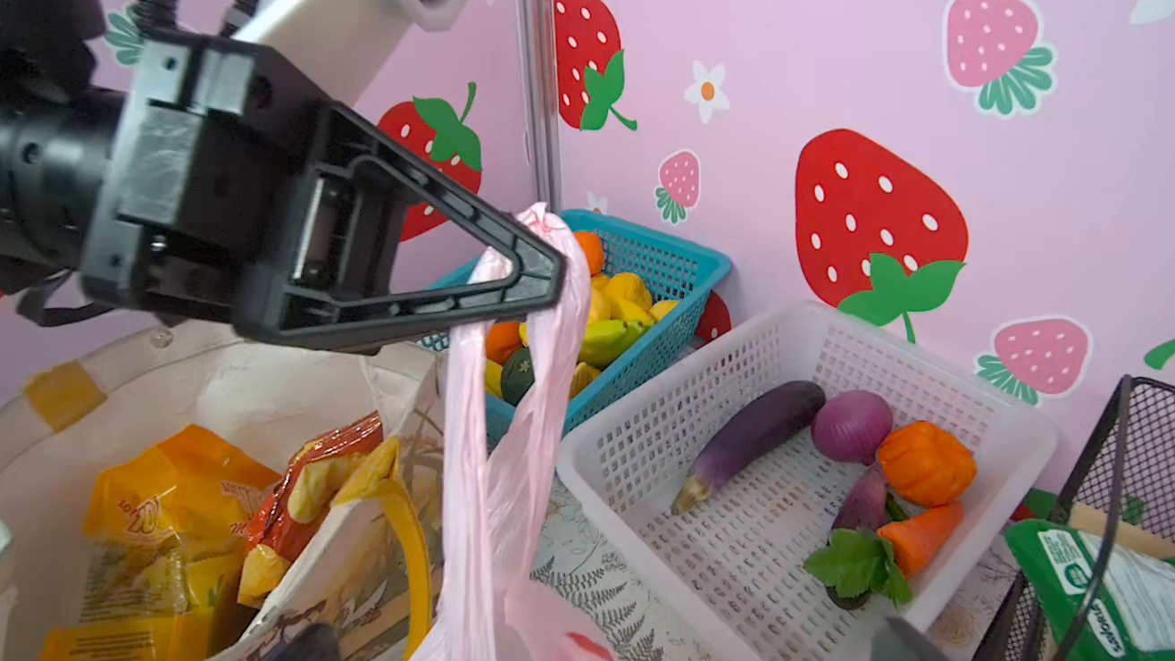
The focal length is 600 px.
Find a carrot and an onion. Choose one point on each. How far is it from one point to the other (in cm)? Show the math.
Carrot: at (915, 536), depth ≈ 45.2 cm
Onion: at (856, 421), depth ≈ 55.4 cm
Gap in the image plane ≈ 6.5 cm
Depth gap = 55.4 − 45.2 = 10.2 cm
Straight-line distance = √(gap in the image plane² + depth gap²) = √(6.5² + 10.2²) = 12.1 cm
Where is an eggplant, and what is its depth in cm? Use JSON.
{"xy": [785, 409], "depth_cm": 59.6}
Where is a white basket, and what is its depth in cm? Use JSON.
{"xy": [719, 562], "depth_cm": 50.8}
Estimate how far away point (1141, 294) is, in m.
0.439
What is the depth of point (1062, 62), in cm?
42.8
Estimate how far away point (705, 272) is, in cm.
73.5
